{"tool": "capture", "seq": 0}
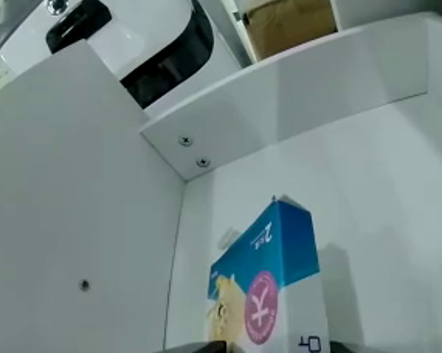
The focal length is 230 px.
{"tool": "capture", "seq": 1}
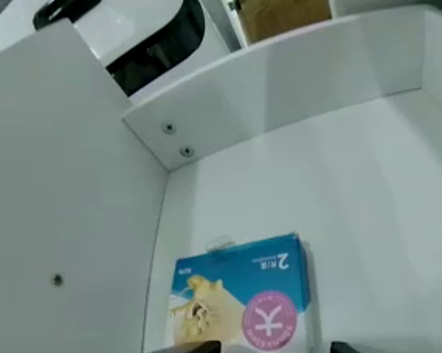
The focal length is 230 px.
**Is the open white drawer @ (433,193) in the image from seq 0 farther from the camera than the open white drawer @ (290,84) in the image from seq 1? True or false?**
false

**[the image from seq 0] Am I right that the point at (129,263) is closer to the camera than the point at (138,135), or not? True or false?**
true

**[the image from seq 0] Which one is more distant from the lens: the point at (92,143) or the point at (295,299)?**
the point at (92,143)

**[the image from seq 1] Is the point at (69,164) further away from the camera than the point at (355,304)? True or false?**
true

